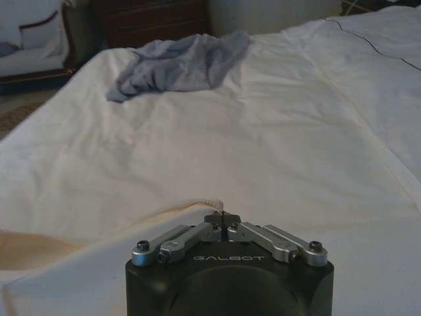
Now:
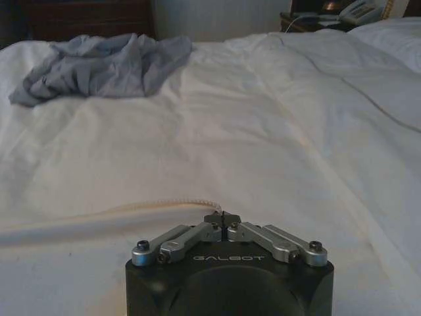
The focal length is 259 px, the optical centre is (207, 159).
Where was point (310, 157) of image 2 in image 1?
[362, 134]
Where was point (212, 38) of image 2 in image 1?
[267, 27]
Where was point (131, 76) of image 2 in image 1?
[198, 71]
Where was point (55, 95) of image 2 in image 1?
[138, 92]
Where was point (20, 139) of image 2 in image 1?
[119, 127]
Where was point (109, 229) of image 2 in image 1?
[192, 190]
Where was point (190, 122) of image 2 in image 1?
[251, 109]
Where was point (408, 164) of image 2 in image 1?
out of view
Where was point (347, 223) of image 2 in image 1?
[394, 188]
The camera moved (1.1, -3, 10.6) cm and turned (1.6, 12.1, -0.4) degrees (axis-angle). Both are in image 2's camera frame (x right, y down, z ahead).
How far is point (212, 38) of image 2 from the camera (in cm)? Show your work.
In image 1: (267, 27)
Lens distortion: small
With the camera's turn undone = (267, 27) rotated by (-1.6, -12.1, 0.4) degrees = (212, 39)
Shift in y = 39 − 38 = 1 px, too small to triangulate
Estimated depth ≈ 307.7 cm
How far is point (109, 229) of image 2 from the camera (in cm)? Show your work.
In image 1: (192, 190)
Lens distortion: small
With the camera's turn undone = (192, 190) rotated by (-1.6, -12.1, 0.4) degrees = (135, 198)
Shift in y = 198 − 229 = -31 px
Pixels from centre = 198 − 159 = 39 px
Depth = (focal length × move down − pixels from centre × move ahead) / shift = (259 × (-3) − 39 × 10.6) / (-31) = (-777 − 413.4) / (-31) = -1190.4 / (-31) = 38.4 cm
